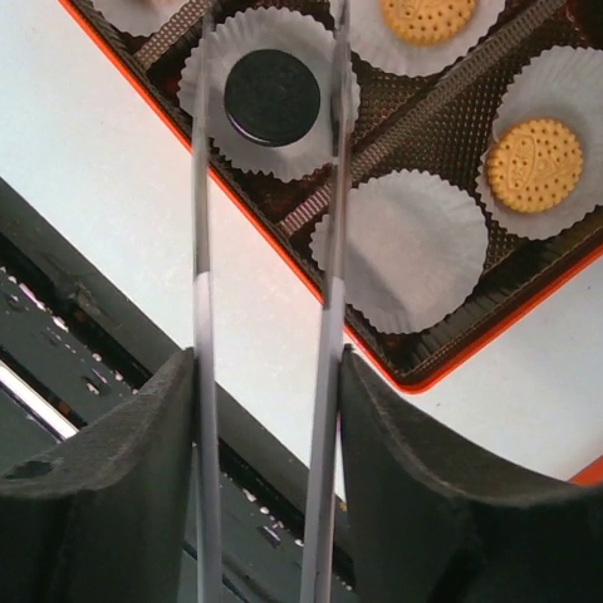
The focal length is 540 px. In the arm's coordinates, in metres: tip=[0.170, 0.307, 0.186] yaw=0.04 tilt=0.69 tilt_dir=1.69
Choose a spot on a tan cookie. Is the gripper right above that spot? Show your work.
Tan cookie: at (534, 160)
Spot straight below the gripper: (289, 269)
Offset right in the picture: about 0.130 m
Offset up in the picture: about 0.063 m
Picture right, in the arm's axes = (cos(yaw), sin(yaw)) = (cos(0.04), sin(0.04)) = (0.999, 0.040)
Picture up, in the arm's axes = (-sin(yaw), cos(yaw)) = (-0.040, 0.999)
Move = offset right * picture right + offset up * picture up = 0.130 * (0.999, 0.040) + 0.063 * (-0.040, 0.999) = (0.127, 0.068) m
New position = tip + move = (0.170, 0.307) + (0.127, 0.068) = (0.297, 0.375) m
Length of the move = sqrt(0.127^2 + 0.068^2) = 0.144 m
Lined up (within 0.02 m)? 0.144 >= 0.02, so no
